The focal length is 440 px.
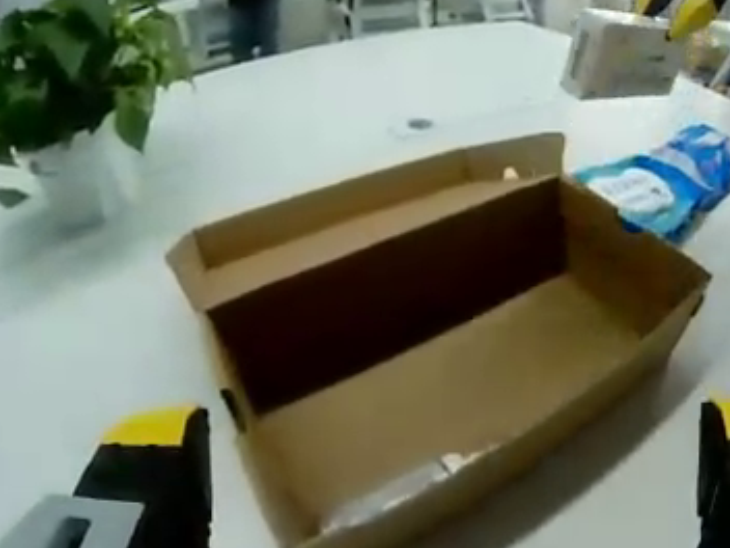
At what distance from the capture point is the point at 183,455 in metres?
0.09

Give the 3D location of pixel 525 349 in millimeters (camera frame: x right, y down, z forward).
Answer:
(118, 59, 310)

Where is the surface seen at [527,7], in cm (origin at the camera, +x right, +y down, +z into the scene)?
(118.4, -204.4, 274.0)

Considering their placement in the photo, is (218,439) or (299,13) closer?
(218,439)

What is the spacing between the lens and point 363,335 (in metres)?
0.32

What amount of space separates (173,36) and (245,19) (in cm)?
236.3

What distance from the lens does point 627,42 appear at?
0.23m

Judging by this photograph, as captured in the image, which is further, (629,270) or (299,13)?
(299,13)

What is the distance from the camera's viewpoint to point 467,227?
1.013 feet

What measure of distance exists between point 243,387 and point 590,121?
608 millimetres

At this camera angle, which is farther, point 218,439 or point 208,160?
point 208,160

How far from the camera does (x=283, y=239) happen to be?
0.41m

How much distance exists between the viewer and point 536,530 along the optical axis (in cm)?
21.4

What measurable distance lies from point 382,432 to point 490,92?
622 mm

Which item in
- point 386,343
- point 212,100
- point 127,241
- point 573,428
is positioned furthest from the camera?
point 212,100

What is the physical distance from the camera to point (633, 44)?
0.757ft

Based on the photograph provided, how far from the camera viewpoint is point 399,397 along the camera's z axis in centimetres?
29.6

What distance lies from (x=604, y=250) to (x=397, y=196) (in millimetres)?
215

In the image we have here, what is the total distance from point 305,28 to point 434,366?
3015 millimetres

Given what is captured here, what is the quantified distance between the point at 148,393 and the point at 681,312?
1.274 feet

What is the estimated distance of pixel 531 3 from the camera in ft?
9.52

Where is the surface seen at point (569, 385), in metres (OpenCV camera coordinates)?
(0.140, 0.083, 0.280)

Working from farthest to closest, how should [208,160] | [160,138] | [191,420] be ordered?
[160,138]
[208,160]
[191,420]
